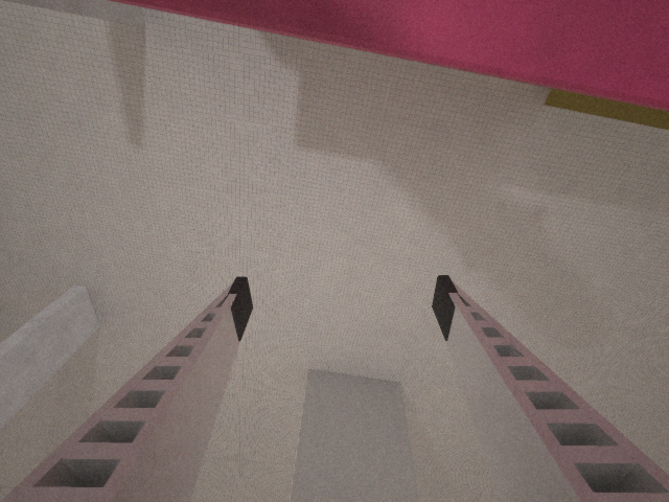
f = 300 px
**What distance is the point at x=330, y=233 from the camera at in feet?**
Approx. 3.8 ft.

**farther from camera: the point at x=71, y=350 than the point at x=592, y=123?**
Yes.

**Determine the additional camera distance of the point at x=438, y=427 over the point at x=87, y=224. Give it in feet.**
Approx. 2.1 ft.

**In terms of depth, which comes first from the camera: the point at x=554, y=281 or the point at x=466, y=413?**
The point at x=554, y=281.

